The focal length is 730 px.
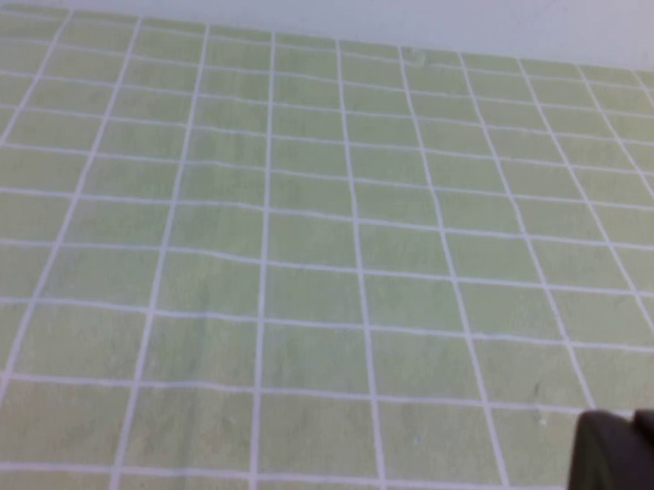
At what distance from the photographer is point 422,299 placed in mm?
354

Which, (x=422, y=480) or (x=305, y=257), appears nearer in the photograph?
(x=422, y=480)

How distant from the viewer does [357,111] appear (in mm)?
488

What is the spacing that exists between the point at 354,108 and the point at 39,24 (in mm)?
224

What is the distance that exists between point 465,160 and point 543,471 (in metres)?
0.22

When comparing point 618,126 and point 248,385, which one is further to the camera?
point 618,126

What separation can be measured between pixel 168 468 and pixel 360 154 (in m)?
0.24

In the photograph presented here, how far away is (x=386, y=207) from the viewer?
1.342 ft

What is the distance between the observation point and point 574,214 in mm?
430

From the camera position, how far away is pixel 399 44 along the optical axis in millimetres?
577

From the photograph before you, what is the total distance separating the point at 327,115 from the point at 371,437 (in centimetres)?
25.1

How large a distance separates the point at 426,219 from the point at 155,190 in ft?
0.48

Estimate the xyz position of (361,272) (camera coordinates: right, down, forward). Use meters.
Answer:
(0.017, 0.014, 0.363)

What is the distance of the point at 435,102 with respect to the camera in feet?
1.69

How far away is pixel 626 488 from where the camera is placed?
0.09 m

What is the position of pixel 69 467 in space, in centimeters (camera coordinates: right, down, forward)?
(-9.0, 7.8, 25.8)

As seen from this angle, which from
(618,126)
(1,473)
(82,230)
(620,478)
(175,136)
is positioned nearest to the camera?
(620,478)

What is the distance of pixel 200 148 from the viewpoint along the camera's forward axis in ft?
1.40

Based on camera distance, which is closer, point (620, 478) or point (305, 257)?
point (620, 478)

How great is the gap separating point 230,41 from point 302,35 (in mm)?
58

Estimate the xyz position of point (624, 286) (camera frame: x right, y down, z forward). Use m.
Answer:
(0.156, 0.022, 0.385)

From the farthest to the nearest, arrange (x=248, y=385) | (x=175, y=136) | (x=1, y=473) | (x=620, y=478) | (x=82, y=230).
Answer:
1. (x=175, y=136)
2. (x=82, y=230)
3. (x=248, y=385)
4. (x=1, y=473)
5. (x=620, y=478)

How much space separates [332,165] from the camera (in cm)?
43.4
